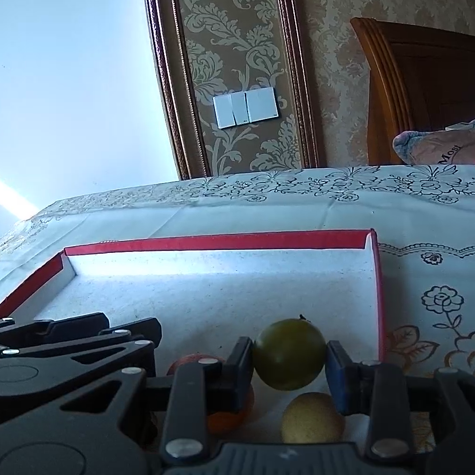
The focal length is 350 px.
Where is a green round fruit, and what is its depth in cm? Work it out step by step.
Pixel: (289, 361)
Edges: (262, 380), (316, 327)
Size in pixels = √((316 − 262)² + (380 − 327)²) = 76 px
Real size ≈ 3.0 cm
Distance = focal length × real size / size in pixels = 350 × 3.0 / 76 = 13.8 cm
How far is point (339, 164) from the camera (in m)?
1.15
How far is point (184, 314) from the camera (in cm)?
25.4
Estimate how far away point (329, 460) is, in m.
0.05
